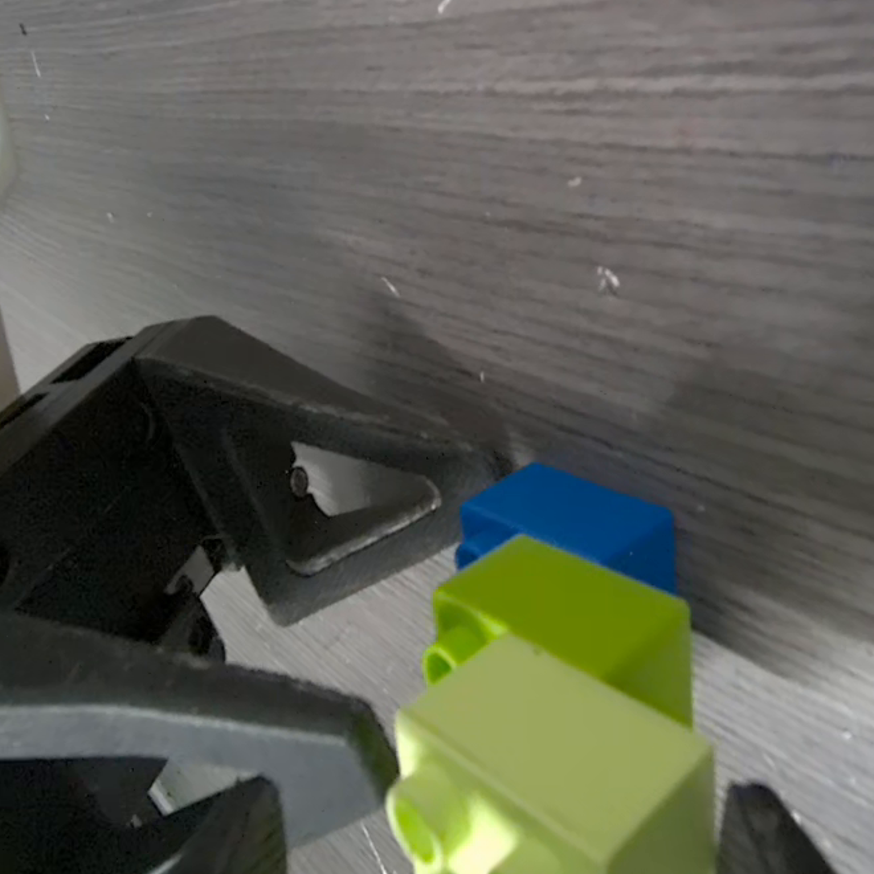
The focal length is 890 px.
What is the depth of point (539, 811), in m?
0.092
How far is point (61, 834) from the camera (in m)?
0.138
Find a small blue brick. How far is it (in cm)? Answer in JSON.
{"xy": [543, 501], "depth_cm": 15.0}
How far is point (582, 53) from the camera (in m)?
0.133
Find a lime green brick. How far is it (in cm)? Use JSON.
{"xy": [534, 595], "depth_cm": 12.5}
